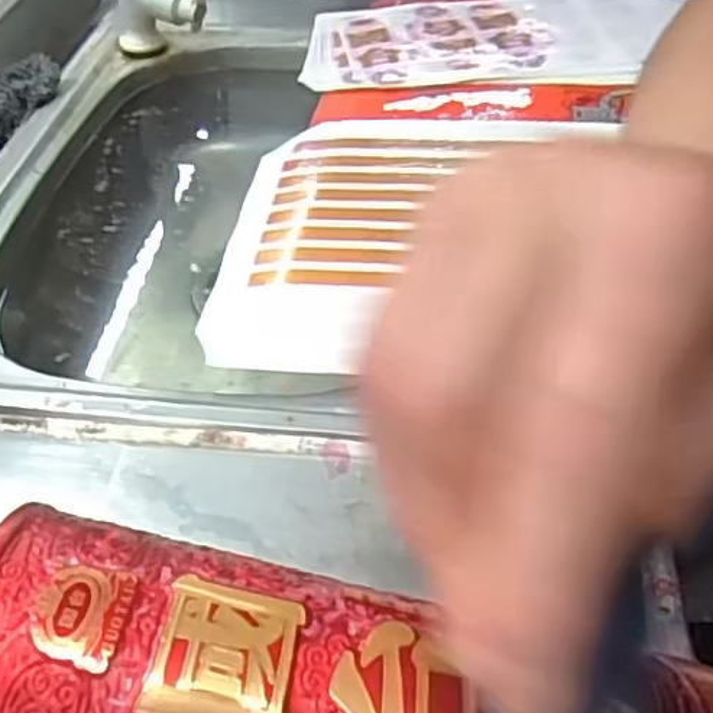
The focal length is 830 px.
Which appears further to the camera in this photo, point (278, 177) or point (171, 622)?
point (278, 177)

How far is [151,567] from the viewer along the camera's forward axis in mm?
177

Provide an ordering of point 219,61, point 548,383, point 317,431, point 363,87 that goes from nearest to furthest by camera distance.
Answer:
point 548,383 < point 317,431 < point 363,87 < point 219,61

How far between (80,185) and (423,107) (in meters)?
0.258

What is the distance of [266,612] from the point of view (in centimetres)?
17.3

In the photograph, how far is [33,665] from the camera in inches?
6.07

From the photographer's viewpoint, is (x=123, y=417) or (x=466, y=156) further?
(x=466, y=156)

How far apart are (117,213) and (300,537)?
321 mm

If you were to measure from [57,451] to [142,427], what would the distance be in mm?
44

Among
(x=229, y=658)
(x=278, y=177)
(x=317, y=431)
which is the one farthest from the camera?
(x=278, y=177)

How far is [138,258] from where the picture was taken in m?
0.541

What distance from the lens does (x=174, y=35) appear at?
72.4cm

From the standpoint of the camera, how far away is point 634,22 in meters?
0.690

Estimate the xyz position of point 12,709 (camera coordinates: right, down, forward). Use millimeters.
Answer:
(-66, 68, 150)

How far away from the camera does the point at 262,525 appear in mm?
357

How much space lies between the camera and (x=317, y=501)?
1.196ft

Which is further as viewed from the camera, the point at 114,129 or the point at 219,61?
the point at 219,61

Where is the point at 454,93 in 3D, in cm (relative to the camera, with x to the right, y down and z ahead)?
(6.9, -19.1, 61.7)

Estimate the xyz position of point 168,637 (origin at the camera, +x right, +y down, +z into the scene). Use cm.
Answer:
(-3.8, 5.7, 16.3)

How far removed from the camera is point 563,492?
12.8cm

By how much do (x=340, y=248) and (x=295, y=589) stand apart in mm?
317

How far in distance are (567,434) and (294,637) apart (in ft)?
0.246

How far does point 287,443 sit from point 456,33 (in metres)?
0.451
